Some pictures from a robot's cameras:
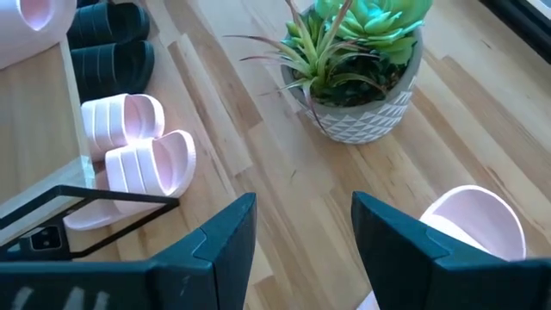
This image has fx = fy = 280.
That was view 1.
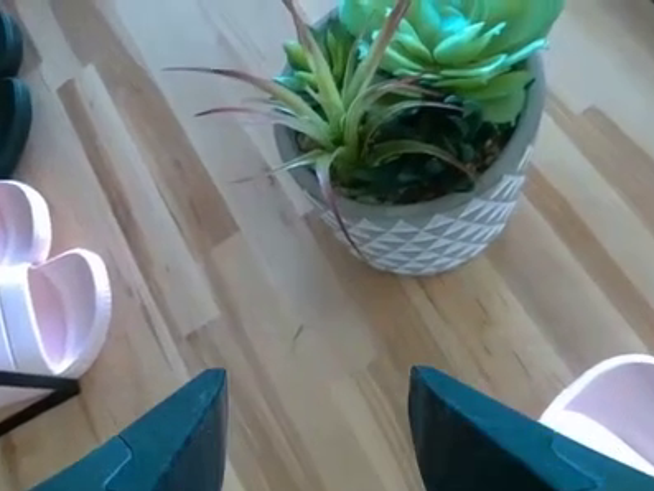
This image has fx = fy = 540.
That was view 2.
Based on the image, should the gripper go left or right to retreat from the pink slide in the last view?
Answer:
left
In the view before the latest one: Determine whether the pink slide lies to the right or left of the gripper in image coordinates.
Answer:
right
